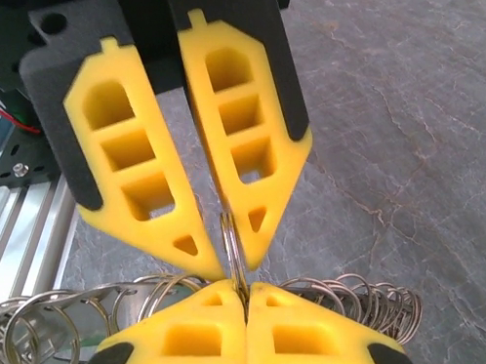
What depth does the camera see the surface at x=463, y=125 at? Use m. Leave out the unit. 0.315
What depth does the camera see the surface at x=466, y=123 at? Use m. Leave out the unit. 0.316
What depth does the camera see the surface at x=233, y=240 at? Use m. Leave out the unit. 0.100
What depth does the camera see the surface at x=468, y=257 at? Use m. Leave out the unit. 0.246
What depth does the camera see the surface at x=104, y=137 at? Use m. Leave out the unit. 0.090
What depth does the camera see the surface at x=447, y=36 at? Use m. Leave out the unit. 0.397
